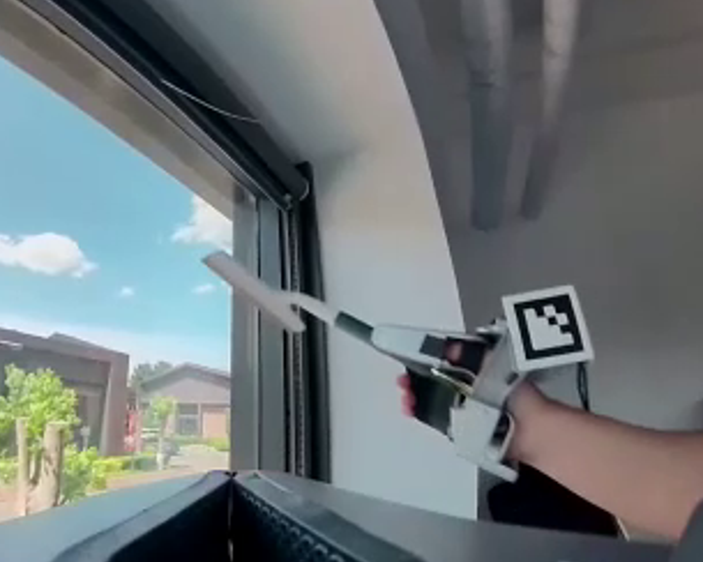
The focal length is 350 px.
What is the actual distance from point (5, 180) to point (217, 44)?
0.41m

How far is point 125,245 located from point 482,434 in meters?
0.46

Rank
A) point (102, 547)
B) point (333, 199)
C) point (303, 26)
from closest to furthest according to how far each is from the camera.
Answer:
point (102, 547)
point (303, 26)
point (333, 199)

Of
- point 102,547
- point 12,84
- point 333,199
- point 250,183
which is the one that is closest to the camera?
point 102,547

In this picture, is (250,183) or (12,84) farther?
(250,183)

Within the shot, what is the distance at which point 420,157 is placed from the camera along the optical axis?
0.77 meters

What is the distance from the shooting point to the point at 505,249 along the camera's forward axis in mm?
1730

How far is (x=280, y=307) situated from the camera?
41.2 cm

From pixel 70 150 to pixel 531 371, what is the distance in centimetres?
54.0

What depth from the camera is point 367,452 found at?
60.7cm

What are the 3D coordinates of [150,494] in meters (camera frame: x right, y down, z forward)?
(-0.051, 0.059, 0.074)

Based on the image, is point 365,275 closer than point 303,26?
No

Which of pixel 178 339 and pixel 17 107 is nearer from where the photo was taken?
pixel 17 107

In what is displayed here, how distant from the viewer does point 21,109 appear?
258mm

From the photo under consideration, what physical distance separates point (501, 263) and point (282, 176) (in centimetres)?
133.6

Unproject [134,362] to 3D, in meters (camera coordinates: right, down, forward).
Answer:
(-0.278, 0.109, 0.388)

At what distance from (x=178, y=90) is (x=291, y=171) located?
324 mm

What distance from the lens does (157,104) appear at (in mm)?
421

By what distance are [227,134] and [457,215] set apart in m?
1.35

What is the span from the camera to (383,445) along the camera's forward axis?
60.6 centimetres

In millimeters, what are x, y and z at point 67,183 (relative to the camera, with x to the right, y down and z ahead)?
(-326, -127, 317)

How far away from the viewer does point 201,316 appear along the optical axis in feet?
1.76

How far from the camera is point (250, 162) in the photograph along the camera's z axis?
0.59 metres
